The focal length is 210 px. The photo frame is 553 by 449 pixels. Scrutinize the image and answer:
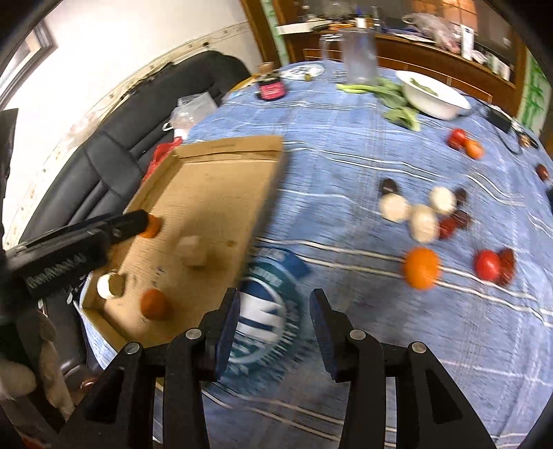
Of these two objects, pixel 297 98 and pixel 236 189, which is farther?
pixel 297 98

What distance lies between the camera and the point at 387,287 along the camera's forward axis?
0.17 metres

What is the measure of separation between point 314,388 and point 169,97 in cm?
126.2

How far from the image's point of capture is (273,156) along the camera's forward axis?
10.95 inches

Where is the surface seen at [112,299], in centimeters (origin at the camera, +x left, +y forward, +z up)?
(22.8, 22.8, -8.7)

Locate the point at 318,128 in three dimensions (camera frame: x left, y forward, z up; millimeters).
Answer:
(-72, 301, 175)

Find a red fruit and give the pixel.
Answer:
(487,265)

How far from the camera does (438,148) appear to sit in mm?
222

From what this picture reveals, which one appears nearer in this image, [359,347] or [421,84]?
[359,347]

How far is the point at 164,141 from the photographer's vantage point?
907mm

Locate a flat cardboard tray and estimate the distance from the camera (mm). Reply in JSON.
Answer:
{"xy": [221, 148], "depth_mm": 295}

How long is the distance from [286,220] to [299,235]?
25 mm

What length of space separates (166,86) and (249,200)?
3.588 ft

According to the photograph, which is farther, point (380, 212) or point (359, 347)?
point (380, 212)

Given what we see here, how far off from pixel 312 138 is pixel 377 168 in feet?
0.36

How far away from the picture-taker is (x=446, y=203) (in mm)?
167

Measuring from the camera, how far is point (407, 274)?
152mm

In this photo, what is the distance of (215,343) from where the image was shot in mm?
73

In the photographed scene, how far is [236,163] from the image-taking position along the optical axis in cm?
30.1
